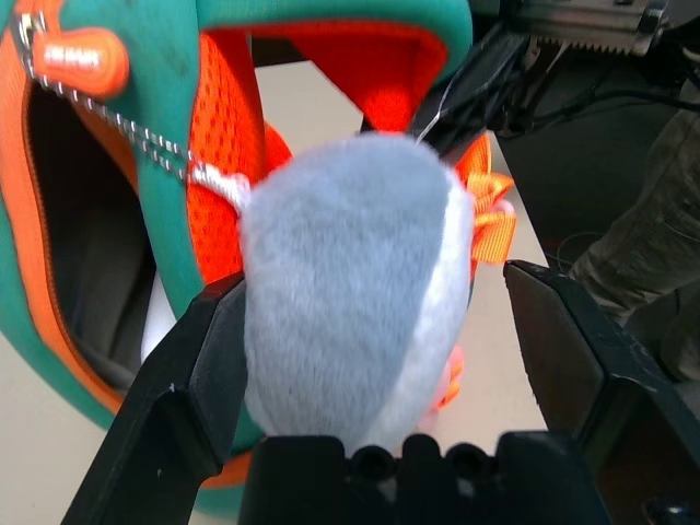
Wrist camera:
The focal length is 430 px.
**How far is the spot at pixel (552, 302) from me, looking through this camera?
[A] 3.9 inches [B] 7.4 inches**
[A] 3.9 inches

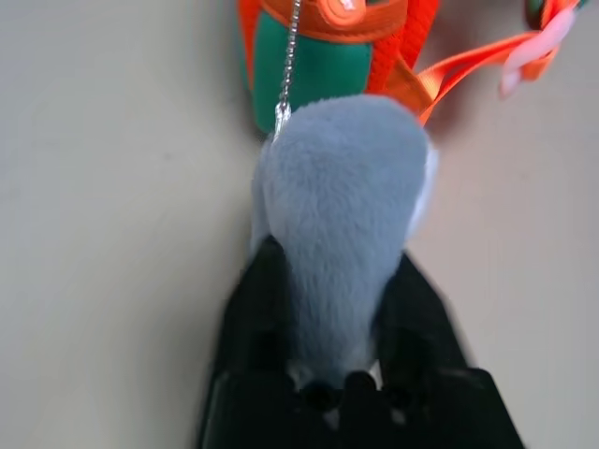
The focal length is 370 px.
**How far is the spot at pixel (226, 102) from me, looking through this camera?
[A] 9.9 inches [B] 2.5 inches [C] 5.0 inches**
[A] 9.9 inches

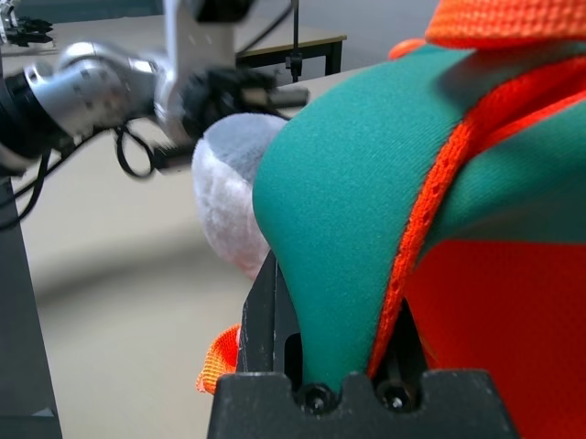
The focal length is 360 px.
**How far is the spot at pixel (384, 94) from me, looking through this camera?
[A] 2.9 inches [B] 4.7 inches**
[A] 2.9 inches

